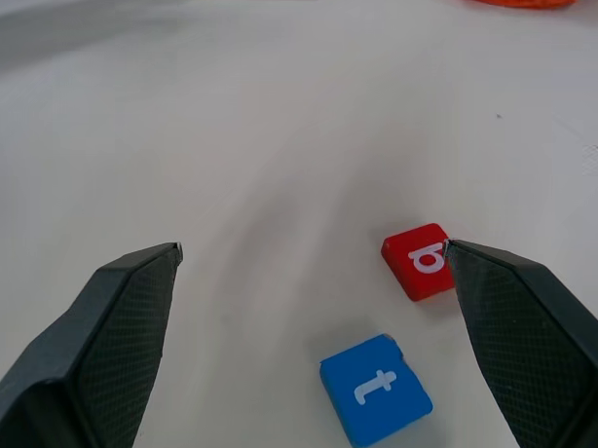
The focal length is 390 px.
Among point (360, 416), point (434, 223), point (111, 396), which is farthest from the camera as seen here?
point (434, 223)

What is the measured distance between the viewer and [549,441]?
0.06 m

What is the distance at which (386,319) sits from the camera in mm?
162

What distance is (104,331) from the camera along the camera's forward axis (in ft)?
0.20

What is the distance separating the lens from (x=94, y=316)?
0.06 metres

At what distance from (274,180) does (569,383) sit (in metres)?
0.17

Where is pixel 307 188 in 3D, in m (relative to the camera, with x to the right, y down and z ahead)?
(0.005, -0.020, 0.212)

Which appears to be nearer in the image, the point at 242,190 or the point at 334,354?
the point at 334,354

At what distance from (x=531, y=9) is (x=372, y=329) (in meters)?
0.39

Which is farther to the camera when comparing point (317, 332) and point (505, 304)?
point (317, 332)

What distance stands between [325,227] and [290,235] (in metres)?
0.02

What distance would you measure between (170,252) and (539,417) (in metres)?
0.08

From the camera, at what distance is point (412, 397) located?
132mm

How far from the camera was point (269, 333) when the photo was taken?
15.8 cm

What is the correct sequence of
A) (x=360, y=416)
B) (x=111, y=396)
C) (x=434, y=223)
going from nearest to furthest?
(x=111, y=396), (x=360, y=416), (x=434, y=223)

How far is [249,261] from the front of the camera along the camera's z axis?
0.595 ft

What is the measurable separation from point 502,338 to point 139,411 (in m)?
0.07

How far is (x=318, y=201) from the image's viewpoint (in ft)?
0.68

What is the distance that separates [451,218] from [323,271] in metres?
0.07

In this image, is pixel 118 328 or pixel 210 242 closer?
pixel 118 328

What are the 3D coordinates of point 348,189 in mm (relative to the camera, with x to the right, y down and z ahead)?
(27, -19, 213)

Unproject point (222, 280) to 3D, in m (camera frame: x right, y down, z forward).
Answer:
(-0.035, 0.026, 0.174)

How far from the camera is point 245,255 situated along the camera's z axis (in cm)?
18.3
